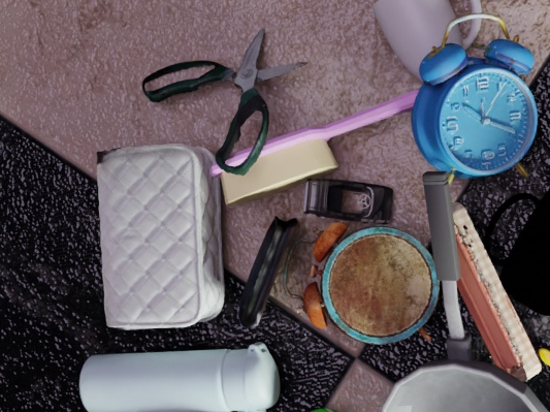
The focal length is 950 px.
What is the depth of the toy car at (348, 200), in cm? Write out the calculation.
Edge pixels: (304, 195), (393, 205)
Real size across the view: about 9.0 cm
Size in the image = sqrt((393 - 304)^2 + (205 - 195)^2) = 90 px
Depth = focal length * real size / size in the image = 950 * 9.0 / 90 = 95.0 cm
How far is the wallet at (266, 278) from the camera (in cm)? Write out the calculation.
Edge pixels: (290, 219), (244, 326)
Real size across the view: about 11.8 cm
Size in the image = sqrt((290 - 244)^2 + (326 - 219)^2) = 116 px
Depth = focal length * real size / size in the image = 950 * 11.8 / 116 = 96.6 cm
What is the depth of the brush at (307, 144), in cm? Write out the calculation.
Edge pixels: (222, 173), (409, 109)
Real size across the view: about 19.9 cm
Size in the image = sqrt((409 - 222)^2 + (173 - 109)^2) = 198 px
Depth = focal length * real size / size in the image = 950 * 19.9 / 198 = 95.5 cm
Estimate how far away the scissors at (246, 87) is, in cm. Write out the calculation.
Edge pixels: (150, 73), (250, 169)
Real size across the view: about 14.2 cm
Size in the image = sqrt((250 - 150)^2 + (169 - 73)^2) = 139 px
Depth = focal length * real size / size in the image = 950 * 14.2 / 139 = 97.1 cm
